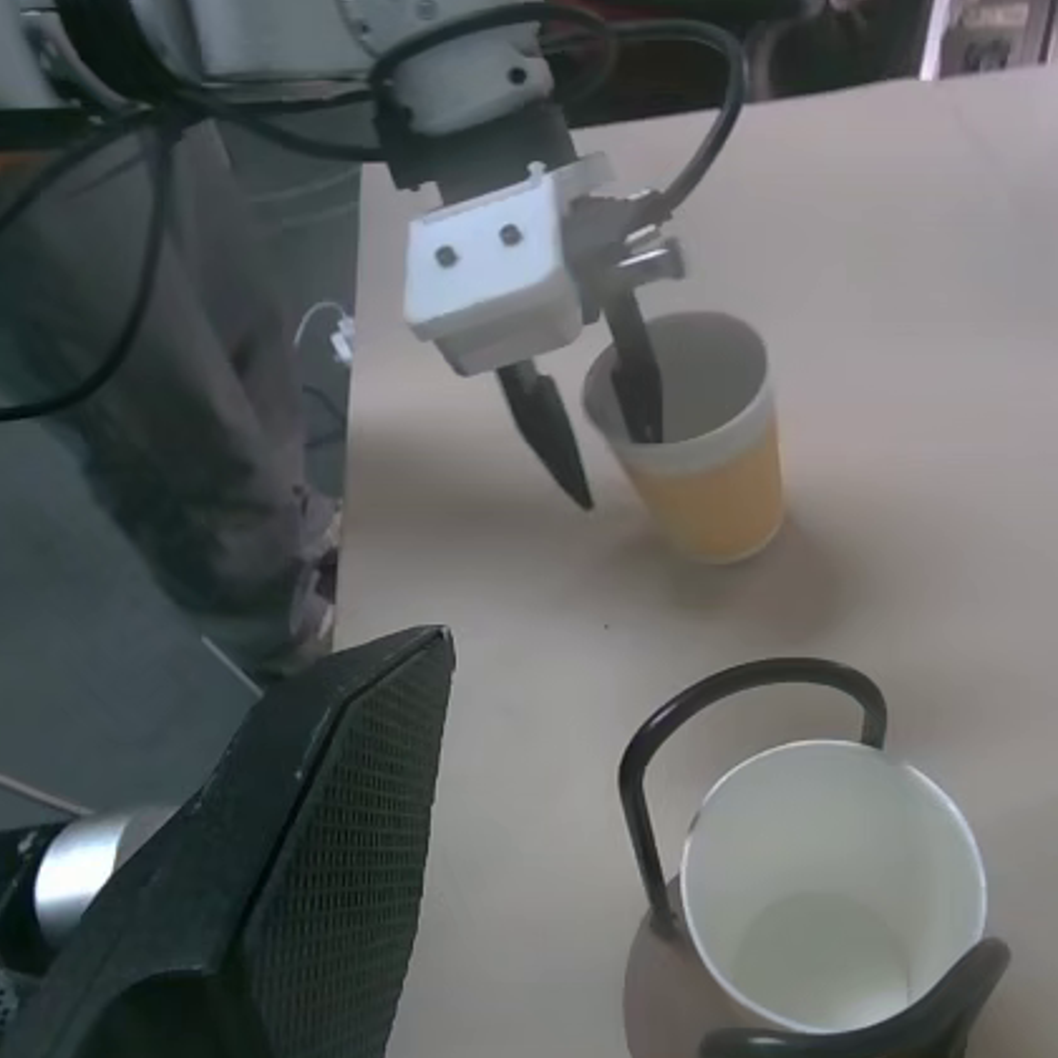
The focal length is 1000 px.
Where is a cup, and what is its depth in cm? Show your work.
Location: (711, 482)
Edges: (633, 482), (771, 394)
Size in the image = sqrt((771 - 633)^2 + (482 - 394)^2) = 164 px
Physical size: about 6.2 cm
Distance from the camera = focal length * physical size / size in the image = 1000 * 6.2 / 164 = 37.8 cm
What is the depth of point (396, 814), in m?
0.085
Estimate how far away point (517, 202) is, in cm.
27.9
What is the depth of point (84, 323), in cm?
76.7
